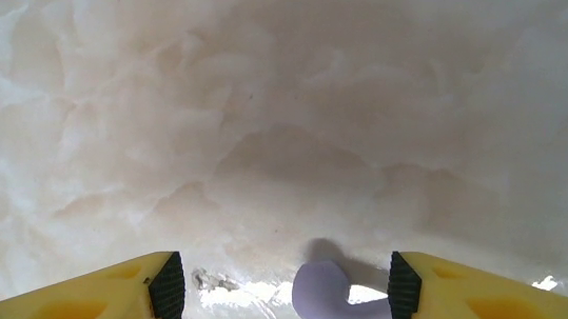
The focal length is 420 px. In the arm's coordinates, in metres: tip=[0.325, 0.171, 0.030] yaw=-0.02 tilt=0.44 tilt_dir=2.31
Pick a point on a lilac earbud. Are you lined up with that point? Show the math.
Lilac earbud: pixel (320, 290)
Going straight down, the gripper lands at: (311, 234)
Gap right in the picture ≈ 0.004 m
Gap up in the picture ≈ -0.011 m
Picture right, in the arm's axes = (cos(yaw), sin(yaw)) = (cos(-0.02), sin(-0.02)) = (1.000, -0.020)
Picture up, in the arm's axes = (-sin(yaw), cos(yaw)) = (0.020, 1.000)
Move = gap right × picture right + gap up × picture up = 0.004 × (1.000, -0.020) + (-0.011) × (0.020, 1.000) = (0.004, -0.011) m
Goal = tip + move = (0.325, 0.171) + (0.004, -0.011) = (0.329, 0.160) m
Distance to move = √(0.004² + (-0.011)²) = 0.012 m
Lined up (within 0.02 m)? 0.012 < 0.02, so yes
